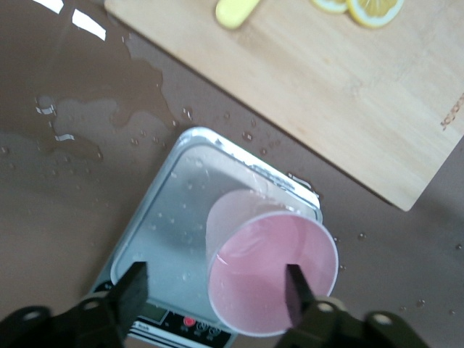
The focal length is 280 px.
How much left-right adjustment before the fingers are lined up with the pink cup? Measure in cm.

right by 2.8

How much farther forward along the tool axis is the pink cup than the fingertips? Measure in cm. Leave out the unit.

7.0

